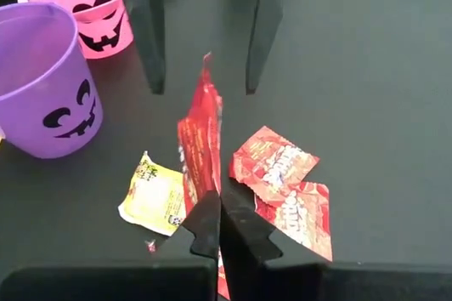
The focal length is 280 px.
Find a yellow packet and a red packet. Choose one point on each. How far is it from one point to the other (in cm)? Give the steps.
Yellow packet: at (151, 208), depth ≈ 26.8 cm
Red packet: at (272, 165), depth ≈ 28.9 cm
Difference across the image ≈ 13.0 cm
Depth difference = 28.9 − 26.8 = 2.1 cm
Total distance = √(difference across the image² + depth difference²) = √(13.0² + 2.1²) = 13.2 cm
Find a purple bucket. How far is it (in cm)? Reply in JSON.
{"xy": [5, 72], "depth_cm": 32.4}
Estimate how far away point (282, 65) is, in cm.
37.2
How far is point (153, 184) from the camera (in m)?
0.28
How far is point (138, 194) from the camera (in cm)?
27.6
